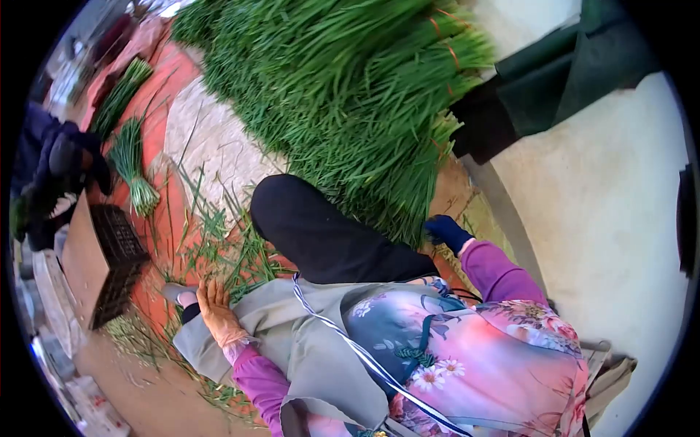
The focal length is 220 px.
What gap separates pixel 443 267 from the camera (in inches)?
32.18

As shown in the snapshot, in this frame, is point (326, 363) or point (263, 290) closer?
point (326, 363)

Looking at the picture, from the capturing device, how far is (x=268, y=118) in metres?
0.616

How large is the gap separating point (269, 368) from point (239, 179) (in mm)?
619

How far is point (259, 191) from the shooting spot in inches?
13.84

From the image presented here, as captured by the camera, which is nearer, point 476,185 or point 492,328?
point 492,328

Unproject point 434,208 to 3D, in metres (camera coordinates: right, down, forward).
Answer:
(0.324, -0.054, 0.852)

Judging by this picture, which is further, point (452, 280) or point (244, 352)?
point (452, 280)

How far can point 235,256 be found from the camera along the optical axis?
2.319 ft

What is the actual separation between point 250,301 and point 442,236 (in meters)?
0.493

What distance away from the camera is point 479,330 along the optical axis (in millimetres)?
175

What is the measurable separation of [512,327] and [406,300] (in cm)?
14.1

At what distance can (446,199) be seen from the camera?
854 millimetres

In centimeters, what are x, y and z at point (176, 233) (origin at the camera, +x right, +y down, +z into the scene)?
(-67.4, 4.4, 65.8)

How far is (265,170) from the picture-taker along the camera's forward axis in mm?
730

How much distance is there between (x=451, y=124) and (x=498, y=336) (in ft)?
2.334

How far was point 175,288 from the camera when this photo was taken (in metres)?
0.628

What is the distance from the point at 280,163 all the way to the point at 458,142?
0.665 metres

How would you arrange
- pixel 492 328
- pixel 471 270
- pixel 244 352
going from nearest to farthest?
pixel 492 328
pixel 244 352
pixel 471 270

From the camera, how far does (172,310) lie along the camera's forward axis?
0.630 metres

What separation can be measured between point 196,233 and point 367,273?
2.266ft

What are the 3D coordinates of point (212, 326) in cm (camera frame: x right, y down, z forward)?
(-27.4, 20.5, 33.8)

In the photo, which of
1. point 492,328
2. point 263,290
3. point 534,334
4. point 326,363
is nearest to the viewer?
point 534,334
